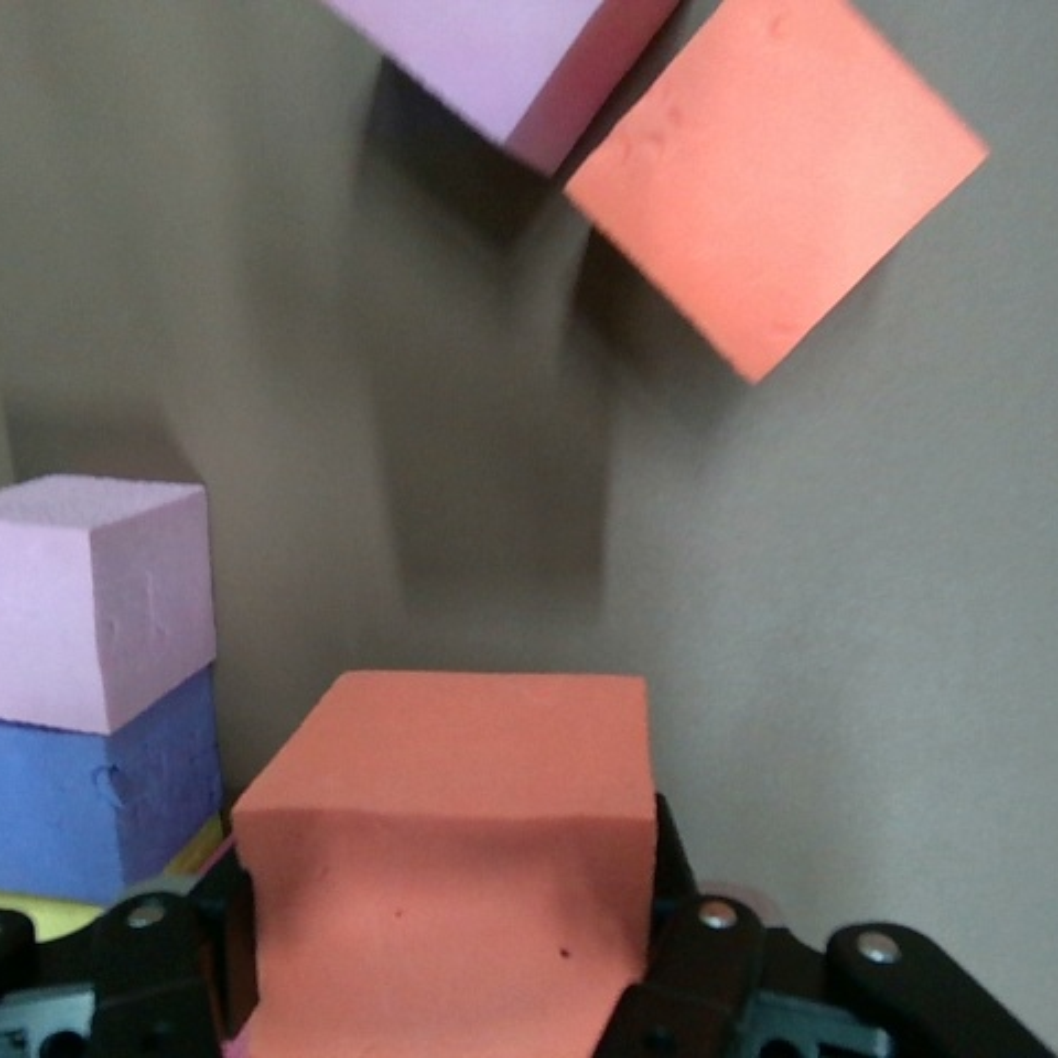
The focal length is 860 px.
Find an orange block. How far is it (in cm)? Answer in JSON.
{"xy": [787, 148], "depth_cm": 17.1}
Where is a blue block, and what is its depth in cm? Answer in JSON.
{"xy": [67, 814], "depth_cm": 26.0}
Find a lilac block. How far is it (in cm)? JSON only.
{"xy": [67, 585], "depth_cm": 23.6}
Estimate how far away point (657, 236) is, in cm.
18.1
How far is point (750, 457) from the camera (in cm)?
24.7
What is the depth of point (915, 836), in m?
0.268
